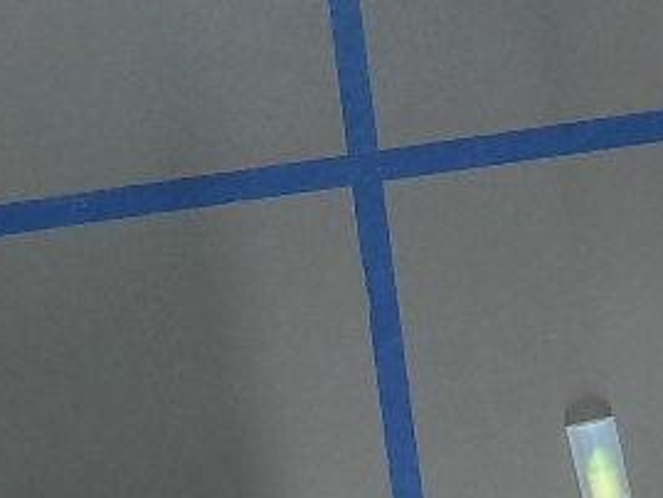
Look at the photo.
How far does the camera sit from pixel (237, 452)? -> 37 centimetres
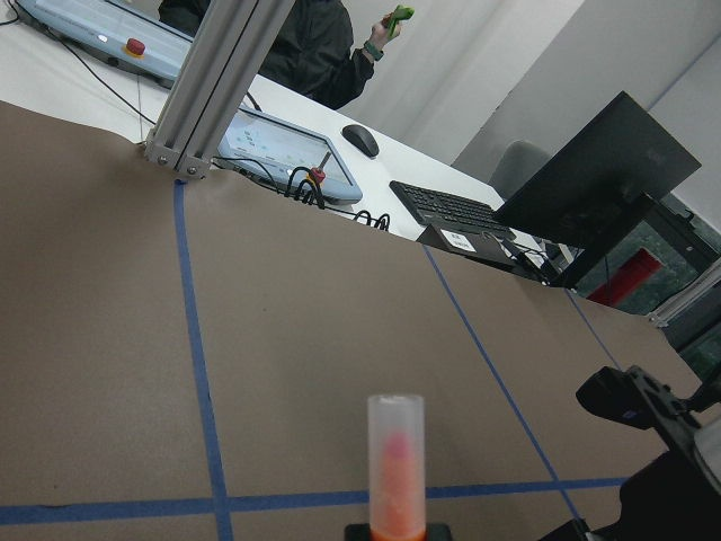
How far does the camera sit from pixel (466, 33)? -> 246 centimetres
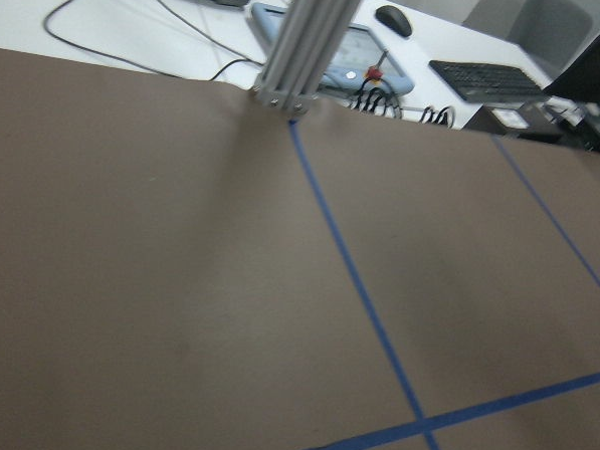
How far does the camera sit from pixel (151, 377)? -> 31 centimetres
